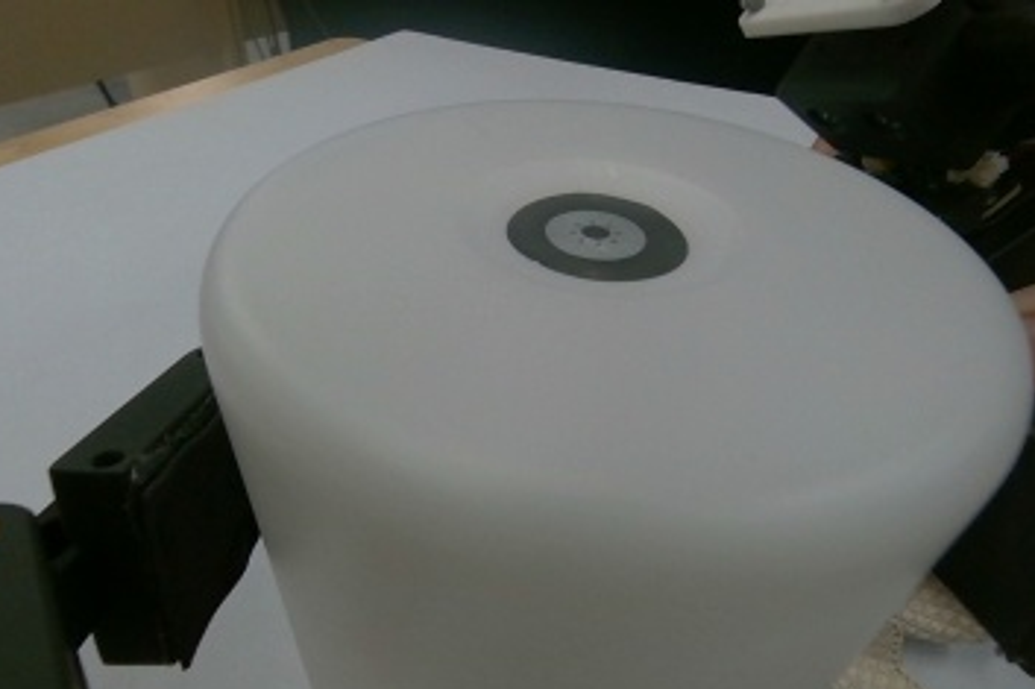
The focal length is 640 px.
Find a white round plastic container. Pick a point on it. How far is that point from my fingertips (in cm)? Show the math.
Where the fingertips would meet: pixel (552, 363), depth ≈ 11.2 cm
White round plastic container: pixel (625, 438), depth ≈ 4.5 cm
Ahead = object depth - fingertip depth = 4.5 - 11.2 = -6.7 cm
Right of the fingertips ≈ -0.1 cm
Down from the fingertips ≈ 0.4 cm
Straight-line distance = √(ahead² + right² + down²) = √((-6.7)² + (-0.1)² + 0.4²) = 6.7 cm
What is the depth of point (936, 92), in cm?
12.3
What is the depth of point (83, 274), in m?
0.27
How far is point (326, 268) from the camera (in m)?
0.06
